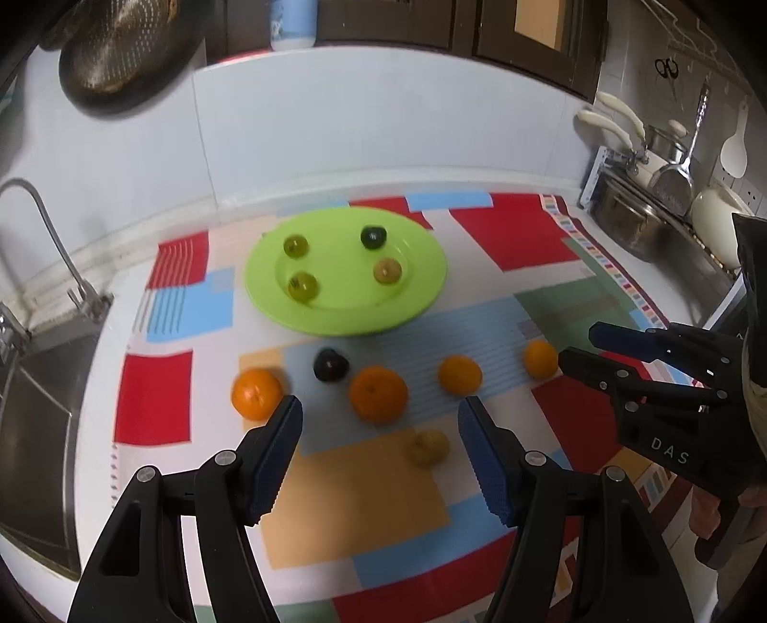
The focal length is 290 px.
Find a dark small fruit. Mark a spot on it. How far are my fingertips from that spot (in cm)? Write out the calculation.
Where the fingertips would meet: pixel (379, 401), depth ~ 13.1 cm
Dark small fruit: pixel (331, 366), depth ~ 21.7 cm
Ahead = object depth - fingertip depth = 21.7 - 13.1 = 8.6 cm
Right of the fingertips ~ -3.6 cm
Down from the fingertips ~ -0.4 cm
Total distance = sqrt(ahead**2 + right**2 + down**2) = sqrt(8.6**2 + (-3.6)**2 + (-0.4)**2) = 9.3 cm
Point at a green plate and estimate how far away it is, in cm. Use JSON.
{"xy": [353, 304], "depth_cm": 27.9}
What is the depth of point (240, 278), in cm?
30.5
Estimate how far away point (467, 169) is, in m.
0.417
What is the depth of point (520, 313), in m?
0.289
